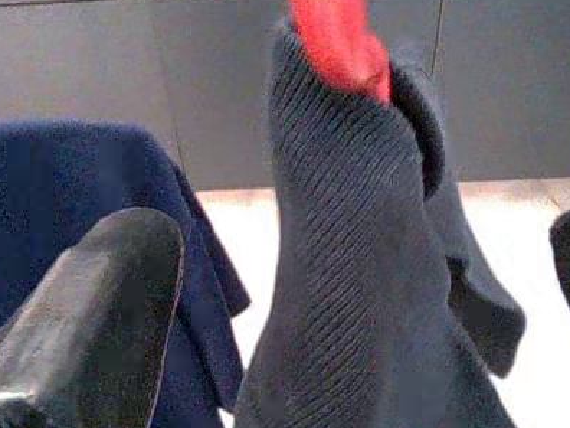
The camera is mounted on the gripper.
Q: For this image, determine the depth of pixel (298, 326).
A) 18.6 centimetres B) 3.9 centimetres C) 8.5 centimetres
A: C
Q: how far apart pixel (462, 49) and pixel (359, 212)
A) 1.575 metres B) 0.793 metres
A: B
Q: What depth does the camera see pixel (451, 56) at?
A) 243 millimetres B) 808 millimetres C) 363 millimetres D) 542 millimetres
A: B
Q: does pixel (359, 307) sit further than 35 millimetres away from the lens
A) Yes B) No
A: A
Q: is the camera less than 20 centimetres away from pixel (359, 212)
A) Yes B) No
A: A
